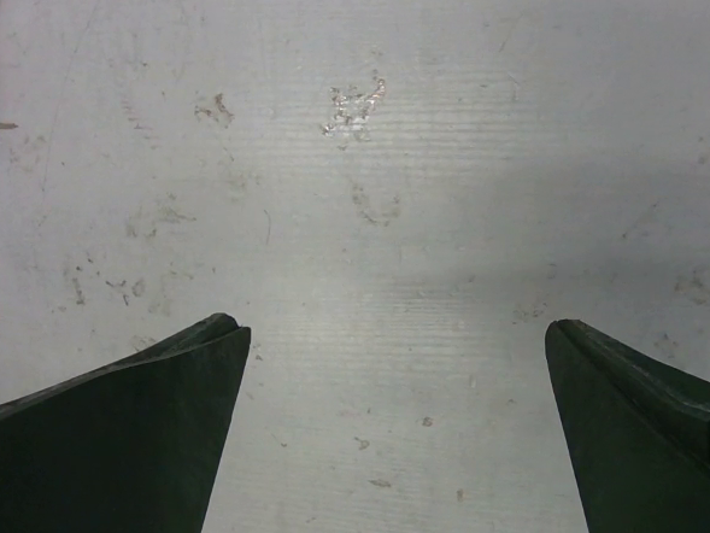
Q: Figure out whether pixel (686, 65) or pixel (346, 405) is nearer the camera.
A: pixel (686, 65)
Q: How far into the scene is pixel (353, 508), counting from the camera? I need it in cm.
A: 28.3
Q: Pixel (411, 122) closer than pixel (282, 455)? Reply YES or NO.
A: YES.
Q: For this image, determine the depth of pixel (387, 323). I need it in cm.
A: 25.9
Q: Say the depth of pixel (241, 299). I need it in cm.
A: 27.9
